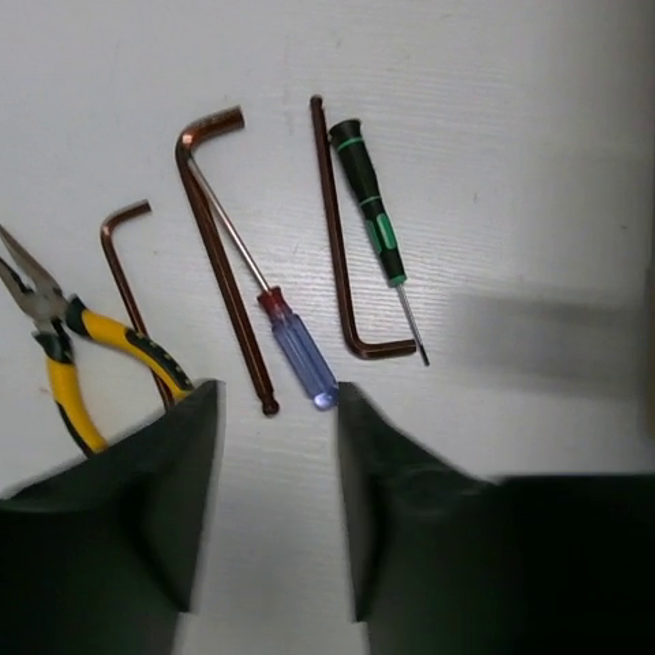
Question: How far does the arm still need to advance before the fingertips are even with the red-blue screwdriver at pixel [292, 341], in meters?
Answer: 0.11

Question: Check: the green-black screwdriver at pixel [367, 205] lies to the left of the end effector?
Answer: no

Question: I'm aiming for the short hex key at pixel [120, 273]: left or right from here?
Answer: left

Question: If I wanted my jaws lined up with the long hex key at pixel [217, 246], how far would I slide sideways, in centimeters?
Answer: left by 4

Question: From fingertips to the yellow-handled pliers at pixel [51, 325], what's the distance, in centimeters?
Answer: 20

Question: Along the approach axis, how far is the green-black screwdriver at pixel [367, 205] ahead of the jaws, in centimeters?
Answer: 17

